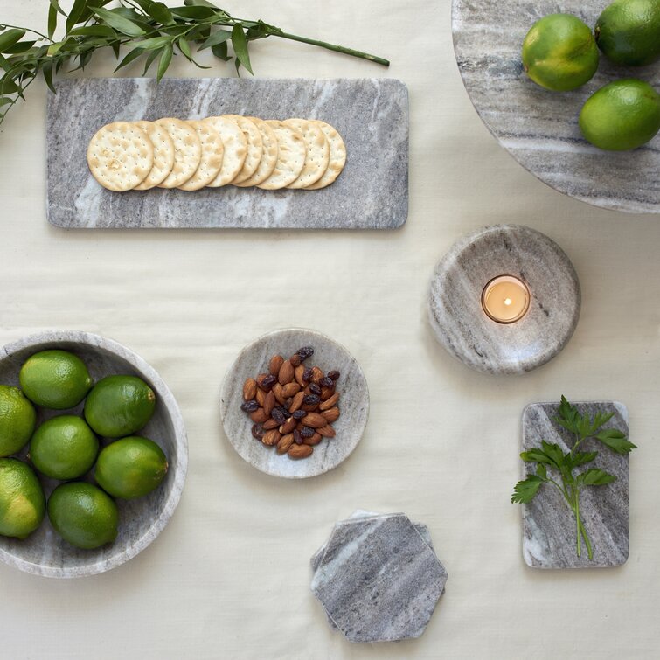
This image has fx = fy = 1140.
<question>the depth at the white marble rectangular tray (centimeters)?</question>
<answer>91.8</answer>
<question>what is the distance from camera to the flat-leaf parsley sprig located at 569,464 minus the distance to the green lime located at 559,52
(Unit: centimeters)</question>
<answer>16.9</answer>
<question>What distance separates the gray marble bowl located at 346,402 from the camera (centimeters)?</question>
<answer>92.8</answer>
<question>What's the camera's distance to the spot at pixel 32,344 (centimeters)?</question>
<answer>86.6</answer>
<question>How far does the camera sit from the round marble dish located at 472,317 (centimeters)?</question>
<answer>92.2</answer>
<question>The spot at pixel 549,342 is how far from the camera (centimeters)?</question>
<answer>92.0</answer>
<question>Please verify whether the lens is less than 40 centimetres from the spot at pixel 514,249.</question>
<answer>No</answer>
